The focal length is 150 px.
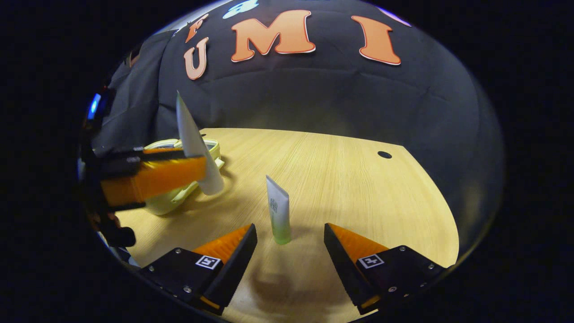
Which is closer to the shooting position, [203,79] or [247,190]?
[247,190]

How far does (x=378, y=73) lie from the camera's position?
0.32 meters

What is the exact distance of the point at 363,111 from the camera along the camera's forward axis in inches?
17.52

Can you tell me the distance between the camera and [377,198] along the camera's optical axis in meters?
0.25

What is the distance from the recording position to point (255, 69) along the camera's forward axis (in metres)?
0.45

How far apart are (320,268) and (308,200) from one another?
14.5cm

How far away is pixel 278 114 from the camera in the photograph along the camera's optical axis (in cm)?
57.1

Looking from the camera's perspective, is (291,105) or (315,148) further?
(291,105)

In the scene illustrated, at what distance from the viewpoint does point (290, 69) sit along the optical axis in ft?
1.37

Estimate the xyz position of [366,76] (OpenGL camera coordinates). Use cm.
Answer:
(26.2, 34.4, -34.5)

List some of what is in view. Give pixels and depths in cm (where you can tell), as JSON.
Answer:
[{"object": "suitcase", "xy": [179, 197], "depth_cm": 20.3}, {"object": "table", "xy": [340, 179], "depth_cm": 31.2}, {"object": "large tube", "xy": [195, 148]}]

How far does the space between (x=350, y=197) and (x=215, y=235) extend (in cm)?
25.6

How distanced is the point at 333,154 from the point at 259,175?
22.8cm

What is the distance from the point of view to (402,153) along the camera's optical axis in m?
0.41

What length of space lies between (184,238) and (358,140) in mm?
618

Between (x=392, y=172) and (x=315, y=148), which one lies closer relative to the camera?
(x=392, y=172)

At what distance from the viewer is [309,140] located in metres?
0.52

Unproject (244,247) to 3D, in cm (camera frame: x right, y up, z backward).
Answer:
(-3.9, -8.2, -10.3)
